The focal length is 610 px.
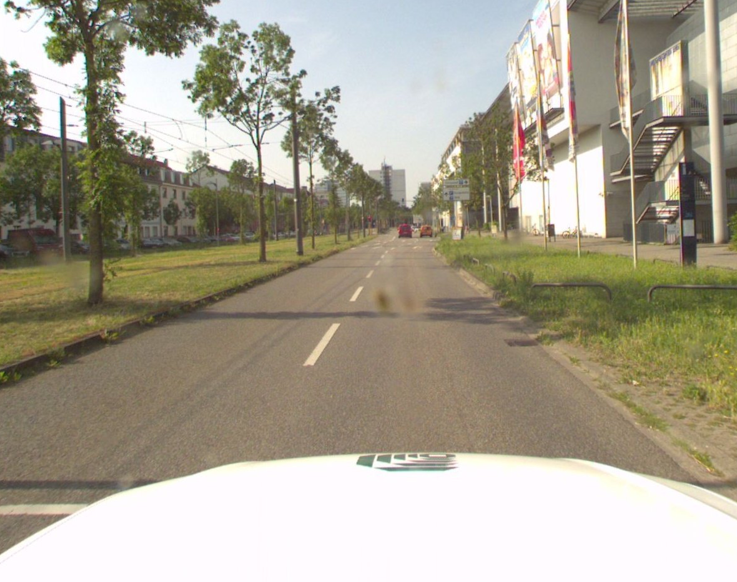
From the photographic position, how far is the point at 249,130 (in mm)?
23401

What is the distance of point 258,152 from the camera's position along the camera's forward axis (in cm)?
2375

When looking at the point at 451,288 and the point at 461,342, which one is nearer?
the point at 461,342

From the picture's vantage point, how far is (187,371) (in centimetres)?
681

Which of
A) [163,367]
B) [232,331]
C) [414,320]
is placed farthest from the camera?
[414,320]

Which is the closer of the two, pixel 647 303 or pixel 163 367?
pixel 163 367

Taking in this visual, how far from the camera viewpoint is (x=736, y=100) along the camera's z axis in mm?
29392

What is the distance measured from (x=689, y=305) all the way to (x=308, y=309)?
6.62 m

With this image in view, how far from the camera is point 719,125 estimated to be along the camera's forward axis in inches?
1068

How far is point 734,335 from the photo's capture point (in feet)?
21.7

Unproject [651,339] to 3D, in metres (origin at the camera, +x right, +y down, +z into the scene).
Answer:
(3.29, 0.54, 6.95)

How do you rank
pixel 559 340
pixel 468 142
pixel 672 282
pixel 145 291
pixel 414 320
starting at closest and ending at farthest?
pixel 559 340, pixel 414 320, pixel 672 282, pixel 145 291, pixel 468 142

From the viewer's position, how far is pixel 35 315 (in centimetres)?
1042

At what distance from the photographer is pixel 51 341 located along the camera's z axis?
7939 millimetres

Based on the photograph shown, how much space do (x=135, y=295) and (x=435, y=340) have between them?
794 cm

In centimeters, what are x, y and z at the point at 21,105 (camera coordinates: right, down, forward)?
(-1361, -726, 2396)

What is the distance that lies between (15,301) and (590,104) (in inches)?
1574

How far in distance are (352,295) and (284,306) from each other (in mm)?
2292

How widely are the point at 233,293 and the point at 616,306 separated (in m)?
8.79

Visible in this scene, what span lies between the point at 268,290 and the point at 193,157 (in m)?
37.2

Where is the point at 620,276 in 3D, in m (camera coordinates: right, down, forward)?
(5.73, -0.34, 13.43)

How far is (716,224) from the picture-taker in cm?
2784

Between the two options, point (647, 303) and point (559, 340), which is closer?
point (559, 340)
